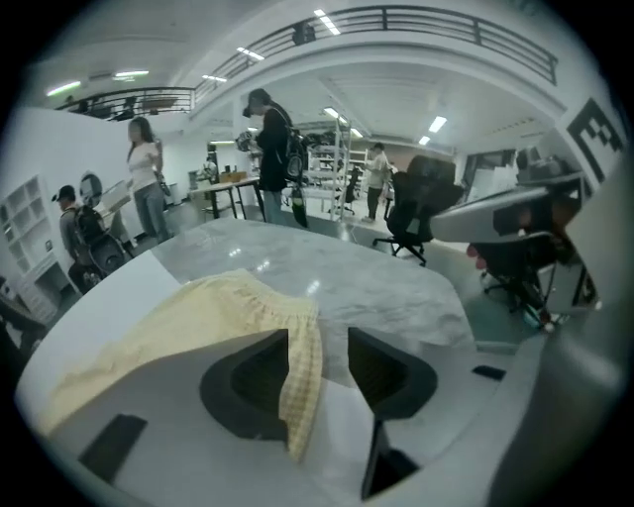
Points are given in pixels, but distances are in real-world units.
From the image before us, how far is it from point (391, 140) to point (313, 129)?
4107mm

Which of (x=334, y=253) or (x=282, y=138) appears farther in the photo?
(x=282, y=138)

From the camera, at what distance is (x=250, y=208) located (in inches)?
117.17

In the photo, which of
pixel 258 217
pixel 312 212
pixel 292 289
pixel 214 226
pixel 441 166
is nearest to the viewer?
pixel 292 289

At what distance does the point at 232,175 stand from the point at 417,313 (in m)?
1.821

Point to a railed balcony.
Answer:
(435, 21)

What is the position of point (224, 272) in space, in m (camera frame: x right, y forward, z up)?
(-0.151, 0.211, -0.028)

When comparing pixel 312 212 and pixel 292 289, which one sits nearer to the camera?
pixel 292 289

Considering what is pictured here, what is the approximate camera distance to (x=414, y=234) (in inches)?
49.57

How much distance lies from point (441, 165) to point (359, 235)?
1353 millimetres

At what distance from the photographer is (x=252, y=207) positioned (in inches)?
118.97

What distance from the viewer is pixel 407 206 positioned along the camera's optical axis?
1.144 metres

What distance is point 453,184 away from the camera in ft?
2.652

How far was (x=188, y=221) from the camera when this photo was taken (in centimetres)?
247.4

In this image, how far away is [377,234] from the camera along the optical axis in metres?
2.133

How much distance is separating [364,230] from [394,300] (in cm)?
216.2

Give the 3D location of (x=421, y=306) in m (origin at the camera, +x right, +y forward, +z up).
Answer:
(0.138, 0.176, -0.071)

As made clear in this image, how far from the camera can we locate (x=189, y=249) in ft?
0.874
